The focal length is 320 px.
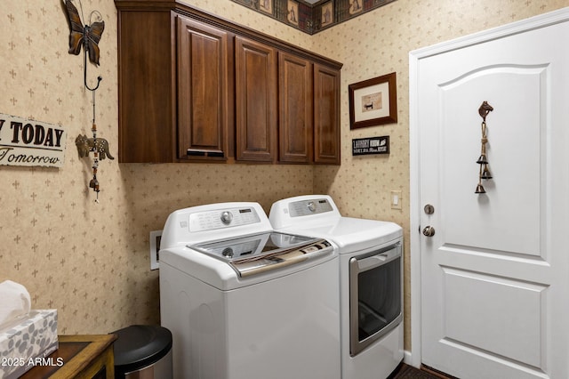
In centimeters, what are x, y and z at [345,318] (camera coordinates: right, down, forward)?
(33, 69, 169)

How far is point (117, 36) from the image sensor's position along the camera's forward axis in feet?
5.32

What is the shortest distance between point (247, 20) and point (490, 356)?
9.11ft

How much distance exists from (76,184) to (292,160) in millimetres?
1279

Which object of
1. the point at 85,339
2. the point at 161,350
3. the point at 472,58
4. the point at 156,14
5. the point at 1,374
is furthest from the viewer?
the point at 472,58

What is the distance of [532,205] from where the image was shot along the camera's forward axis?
1737 millimetres

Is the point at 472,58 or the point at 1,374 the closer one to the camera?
the point at 1,374

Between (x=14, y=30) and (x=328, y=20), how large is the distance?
224 centimetres

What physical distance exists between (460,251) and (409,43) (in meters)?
1.44

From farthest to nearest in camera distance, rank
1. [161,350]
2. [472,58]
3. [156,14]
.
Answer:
[472,58] > [156,14] > [161,350]

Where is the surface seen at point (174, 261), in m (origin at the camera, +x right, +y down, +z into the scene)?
(-0.53, 0.35, 1.52)

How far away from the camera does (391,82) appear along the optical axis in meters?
2.27

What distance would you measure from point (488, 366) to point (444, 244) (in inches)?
29.5

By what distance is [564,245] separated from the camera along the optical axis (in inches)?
65.1

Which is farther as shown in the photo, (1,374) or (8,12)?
(8,12)

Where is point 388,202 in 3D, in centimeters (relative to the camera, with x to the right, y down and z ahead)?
(77, 9, 232)

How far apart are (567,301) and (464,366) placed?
2.40 ft

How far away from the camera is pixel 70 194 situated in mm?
1387

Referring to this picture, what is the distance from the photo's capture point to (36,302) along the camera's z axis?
1.23 meters

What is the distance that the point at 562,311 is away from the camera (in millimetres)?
1671

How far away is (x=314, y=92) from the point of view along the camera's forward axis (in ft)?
7.76

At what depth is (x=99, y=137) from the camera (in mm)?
1531
